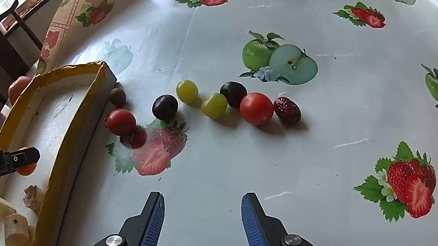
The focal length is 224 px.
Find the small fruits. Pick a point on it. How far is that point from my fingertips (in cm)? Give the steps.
Where the fingertips would meet: at (203, 201), depth ≈ 12.9 cm
Small fruits: at (216, 106), depth ≈ 21.1 cm
Ahead = object depth - fingertip depth = 21.1 - 12.9 = 8.2 cm
Right of the fingertips ≈ 1.3 cm
Down from the fingertips ≈ -6.9 cm
Distance = sqrt(ahead^2 + right^2 + down^2) = sqrt(8.2^2 + 1.3^2 + (-6.9)^2) = 10.8 cm
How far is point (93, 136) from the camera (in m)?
0.25
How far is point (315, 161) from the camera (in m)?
0.17
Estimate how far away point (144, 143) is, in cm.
22.9
